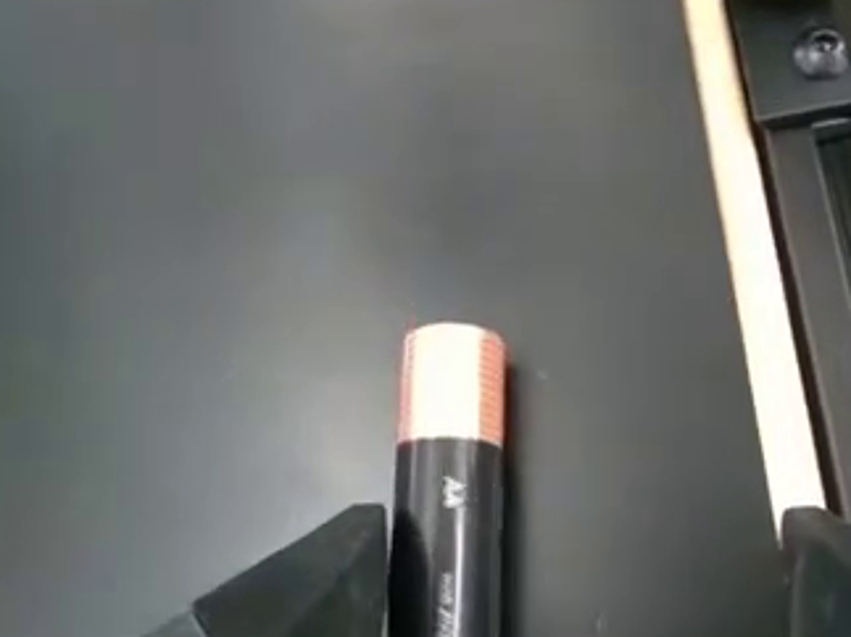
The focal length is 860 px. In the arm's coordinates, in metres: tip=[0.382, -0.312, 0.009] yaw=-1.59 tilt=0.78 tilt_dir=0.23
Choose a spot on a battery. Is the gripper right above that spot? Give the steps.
Battery: pixel (451, 430)
Spot straight below the gripper: (599, 572)
Error right in the picture ≈ -0.017 m
Error up in the picture ≈ 0.018 m
Picture right, in the arm's axes = (cos(yaw), sin(yaw)) = (cos(-1.59), sin(-1.59)) = (-0.019, -1.000)
Picture up, in the arm's axes = (-sin(yaw), cos(yaw)) = (1.000, -0.019)
Move = error right × picture right + error up × picture up = -0.017 × (-0.019, -1.000) + 0.018 × (1.000, -0.019) = (0.018, 0.017) m
Target = tip + move = (0.382, -0.312) + (0.018, 0.017) = (0.400, -0.295) m
Length of the move = √(0.018² + 0.017²) = 0.025 m
Lined up (within 0.02 m)? 0.025 ≥ 0.02, so no
